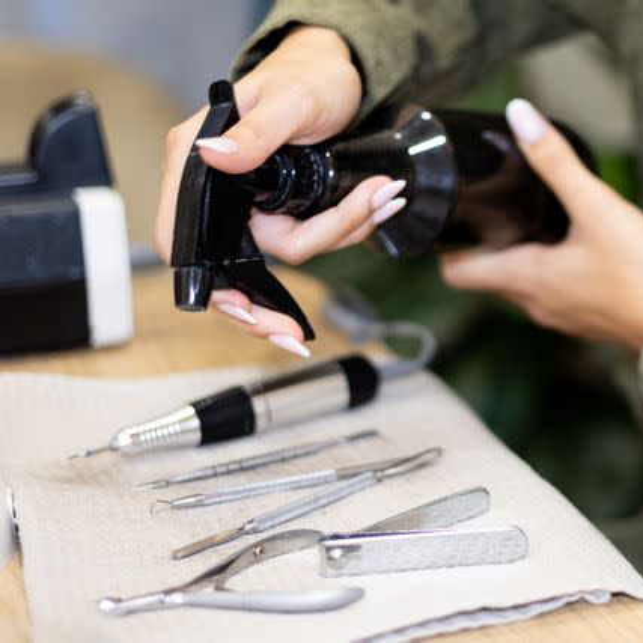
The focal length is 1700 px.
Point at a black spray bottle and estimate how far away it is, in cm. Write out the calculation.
Position in the image: (326, 172)
Endpoints: (175, 223), (591, 160)
Size in the image = √((591 - 175)² + (223 - 160)²) = 421 px
Actual size ≈ 18.0 cm
Depth = focal length × actual size / size in the image = 1700 × 18.0 / 421 = 72.7 cm
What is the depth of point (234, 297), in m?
0.668
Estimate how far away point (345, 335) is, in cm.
84.3
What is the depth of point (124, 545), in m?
0.608
